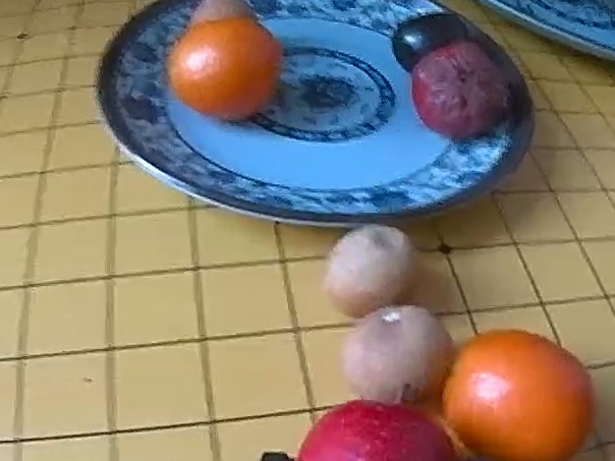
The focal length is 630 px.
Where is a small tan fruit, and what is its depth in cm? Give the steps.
Position in the image: (398, 350)
Endpoints: (342, 354), (452, 354)
Size in the image = 452 - 342 = 110 px
Real size: about 2.4 cm
Distance from the camera = focal length * real size / size in the image = 630 * 2.4 / 110 = 13.7 cm
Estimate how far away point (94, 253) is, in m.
0.159
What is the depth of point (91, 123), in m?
0.188
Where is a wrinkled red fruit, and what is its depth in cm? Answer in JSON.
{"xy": [460, 94], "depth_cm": 18.3}
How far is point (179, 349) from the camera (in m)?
0.147
